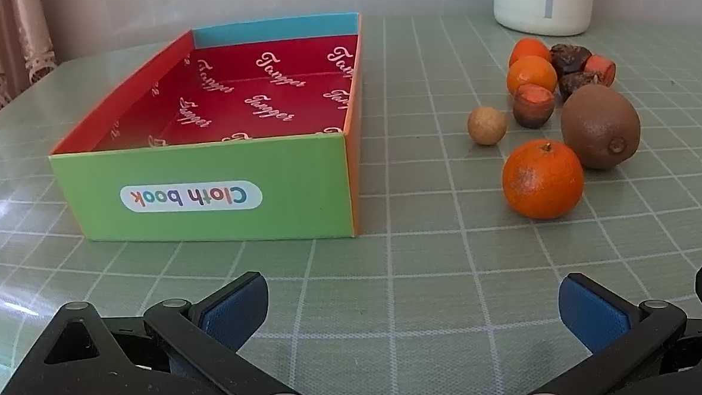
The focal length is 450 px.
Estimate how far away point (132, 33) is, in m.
0.589
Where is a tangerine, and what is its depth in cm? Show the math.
Location: (542, 175)
Endpoints: (543, 139), (543, 219)
Size in the image = 219 − 139 = 80 px
True size ≈ 4.0 cm
Distance from the camera = focal length × true size / size in the image = 450 × 4.0 / 80 = 22.5 cm
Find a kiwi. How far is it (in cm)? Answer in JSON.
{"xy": [598, 119], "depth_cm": 24.1}
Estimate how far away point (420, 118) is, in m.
0.327
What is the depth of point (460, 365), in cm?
15.2
